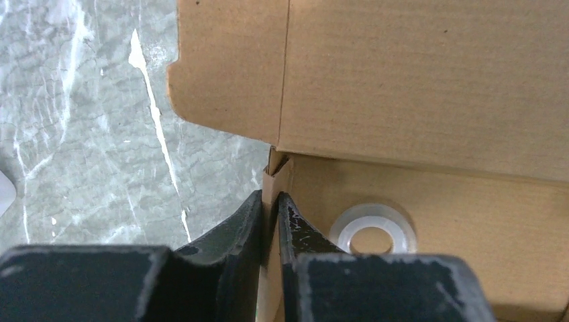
which way does the paper box at [402, 94] move in the image to get to the tape roll at [366, 215], up or down?
(A) up
(B) down
(B) down
Is moving left what the paper box at [402, 94] must do to come in line with the stationary gripper?
(A) Yes
(B) No
(A) Yes
is the tape roll at [366, 215] left of your jaws?
(A) Yes
(B) No
(B) No
Destination is the tape roll at [366, 215]. Moving the paper box at [402, 94] there: closer to the camera or farther from the camera?
(A) farther
(B) closer
(A) farther
